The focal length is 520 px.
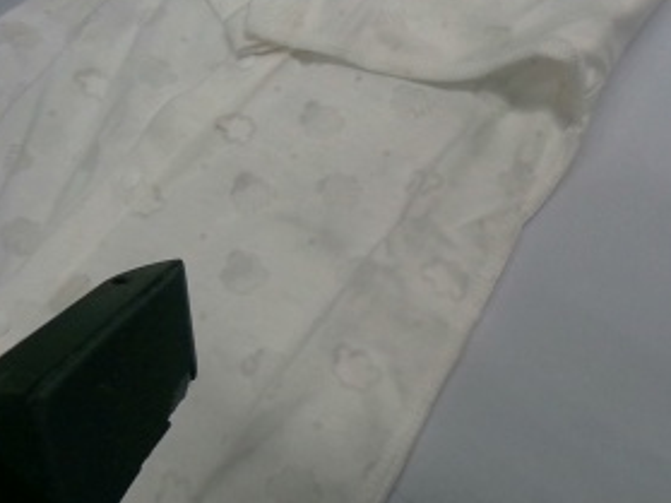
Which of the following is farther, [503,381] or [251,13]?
[251,13]

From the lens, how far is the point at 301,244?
19.3 cm

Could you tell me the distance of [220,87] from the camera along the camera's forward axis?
224 millimetres

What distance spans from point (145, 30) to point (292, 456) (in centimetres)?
19.9

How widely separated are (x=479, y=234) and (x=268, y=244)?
3.02 inches

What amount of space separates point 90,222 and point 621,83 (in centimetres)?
21.1

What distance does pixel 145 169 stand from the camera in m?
0.217

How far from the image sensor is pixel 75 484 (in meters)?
0.066

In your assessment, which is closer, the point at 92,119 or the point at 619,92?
the point at 619,92

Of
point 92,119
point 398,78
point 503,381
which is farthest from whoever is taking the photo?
point 92,119

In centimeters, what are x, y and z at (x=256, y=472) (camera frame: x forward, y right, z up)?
(16.8, -2.4, -6.9)

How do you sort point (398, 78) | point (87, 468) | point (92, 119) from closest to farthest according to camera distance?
point (87, 468)
point (398, 78)
point (92, 119)

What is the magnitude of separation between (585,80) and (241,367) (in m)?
0.154

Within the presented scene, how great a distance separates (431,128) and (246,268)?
0.087 m

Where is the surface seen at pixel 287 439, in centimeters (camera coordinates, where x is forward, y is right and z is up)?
(16.9, -1.5, -6.0)

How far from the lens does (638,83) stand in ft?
0.607

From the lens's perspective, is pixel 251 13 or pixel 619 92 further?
pixel 251 13

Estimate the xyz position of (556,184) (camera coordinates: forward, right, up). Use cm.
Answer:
(17.9, 7.9, 2.4)

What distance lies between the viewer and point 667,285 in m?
0.158

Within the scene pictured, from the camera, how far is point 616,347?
156mm

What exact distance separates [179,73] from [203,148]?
4.3cm

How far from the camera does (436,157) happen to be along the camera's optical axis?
193 mm

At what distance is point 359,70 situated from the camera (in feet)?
0.706
